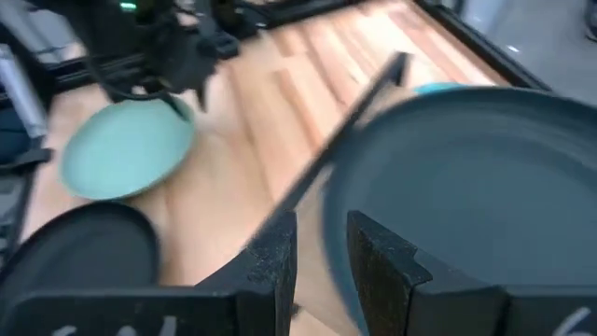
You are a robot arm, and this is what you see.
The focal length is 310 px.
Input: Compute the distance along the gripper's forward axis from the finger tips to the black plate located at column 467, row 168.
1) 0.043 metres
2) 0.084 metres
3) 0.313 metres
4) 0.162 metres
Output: 2) 0.084 metres
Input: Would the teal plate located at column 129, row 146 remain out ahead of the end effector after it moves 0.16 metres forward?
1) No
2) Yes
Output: 2) Yes
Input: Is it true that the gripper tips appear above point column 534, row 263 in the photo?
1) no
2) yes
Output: 2) yes
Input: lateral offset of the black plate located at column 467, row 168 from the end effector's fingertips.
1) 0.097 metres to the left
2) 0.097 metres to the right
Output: 2) 0.097 metres to the right
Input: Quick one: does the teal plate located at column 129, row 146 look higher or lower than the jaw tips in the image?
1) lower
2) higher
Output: 2) higher
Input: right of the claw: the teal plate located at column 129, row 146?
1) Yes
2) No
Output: 2) No
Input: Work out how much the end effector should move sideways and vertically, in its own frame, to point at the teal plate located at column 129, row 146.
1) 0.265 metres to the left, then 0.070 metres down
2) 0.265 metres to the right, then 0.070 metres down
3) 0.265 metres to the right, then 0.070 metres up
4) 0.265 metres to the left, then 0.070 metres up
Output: 1) 0.265 metres to the left, then 0.070 metres down
